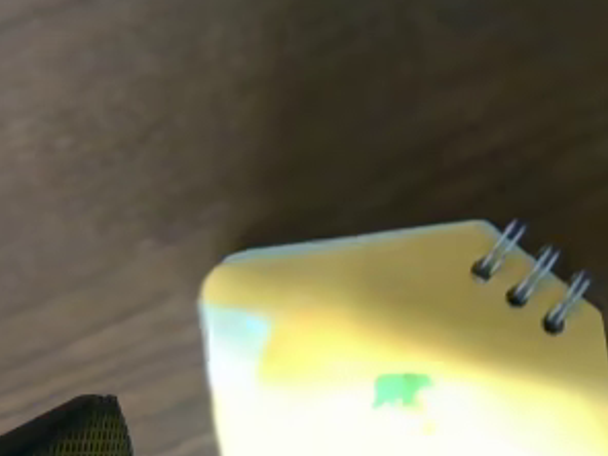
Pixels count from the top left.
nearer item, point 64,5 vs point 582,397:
Point 582,397
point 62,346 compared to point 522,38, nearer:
Point 522,38
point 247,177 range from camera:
15.8cm
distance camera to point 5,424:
17.6cm
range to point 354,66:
15.0cm
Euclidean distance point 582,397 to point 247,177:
8.7cm
